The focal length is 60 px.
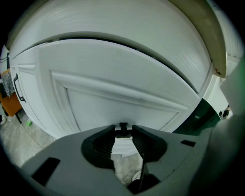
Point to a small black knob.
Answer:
(123, 126)

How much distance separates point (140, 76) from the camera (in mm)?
57

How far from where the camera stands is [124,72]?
0.054 m
